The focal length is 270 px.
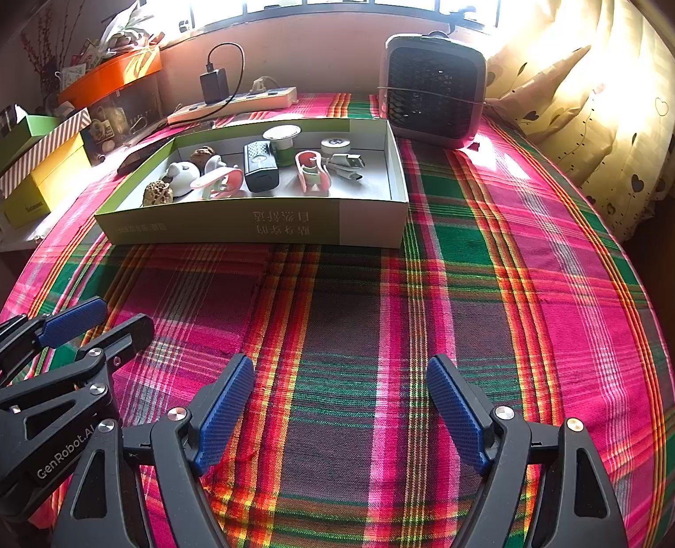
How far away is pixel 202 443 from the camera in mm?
58

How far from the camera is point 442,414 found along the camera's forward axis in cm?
9.0

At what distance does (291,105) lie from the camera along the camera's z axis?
1.330 ft

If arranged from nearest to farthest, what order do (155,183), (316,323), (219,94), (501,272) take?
(316,323)
(501,272)
(155,183)
(219,94)

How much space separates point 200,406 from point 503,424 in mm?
93

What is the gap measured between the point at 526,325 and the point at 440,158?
0.648 feet

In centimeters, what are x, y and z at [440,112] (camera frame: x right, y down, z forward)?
(10.8, -17.3, 23.8)

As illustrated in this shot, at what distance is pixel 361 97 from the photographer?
439 millimetres

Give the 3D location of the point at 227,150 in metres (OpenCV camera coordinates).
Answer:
(-0.119, -0.136, 0.259)

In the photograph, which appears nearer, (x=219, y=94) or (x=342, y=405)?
(x=342, y=405)

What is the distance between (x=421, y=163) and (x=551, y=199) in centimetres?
15.3

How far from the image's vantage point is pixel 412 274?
0.502 ft

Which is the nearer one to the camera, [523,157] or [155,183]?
[155,183]

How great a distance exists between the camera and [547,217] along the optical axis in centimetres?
19.9

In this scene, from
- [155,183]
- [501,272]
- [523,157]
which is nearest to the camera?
[501,272]

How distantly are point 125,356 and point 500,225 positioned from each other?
0.258 meters

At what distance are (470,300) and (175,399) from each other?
0.165 m

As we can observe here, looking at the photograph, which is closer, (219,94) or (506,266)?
(506,266)

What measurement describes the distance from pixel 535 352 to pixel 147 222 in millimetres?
261

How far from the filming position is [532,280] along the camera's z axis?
0.149 meters

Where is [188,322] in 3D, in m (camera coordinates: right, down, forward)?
(-0.083, 0.026, 0.134)

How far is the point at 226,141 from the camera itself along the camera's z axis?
0.824ft

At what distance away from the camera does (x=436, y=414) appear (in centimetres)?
10.2
